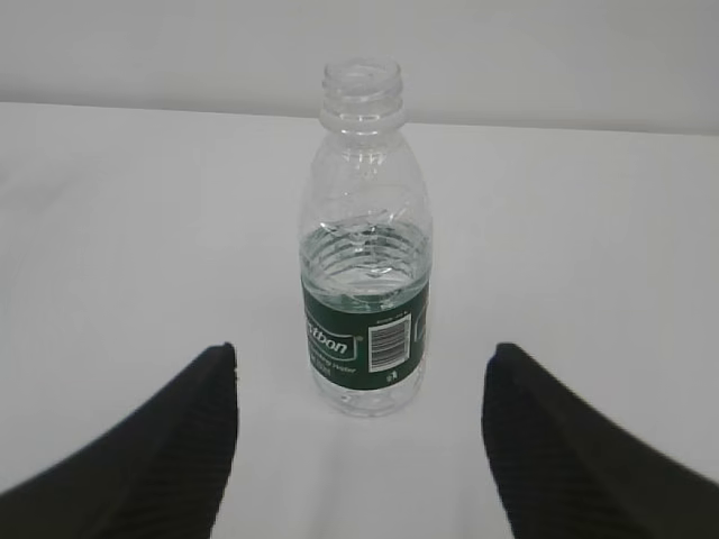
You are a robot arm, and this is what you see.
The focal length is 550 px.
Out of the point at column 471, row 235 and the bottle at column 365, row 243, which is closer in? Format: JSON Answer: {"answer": "bottle at column 365, row 243"}
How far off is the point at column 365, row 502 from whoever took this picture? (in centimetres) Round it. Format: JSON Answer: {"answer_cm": 25}
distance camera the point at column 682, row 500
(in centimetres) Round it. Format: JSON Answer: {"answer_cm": 6}
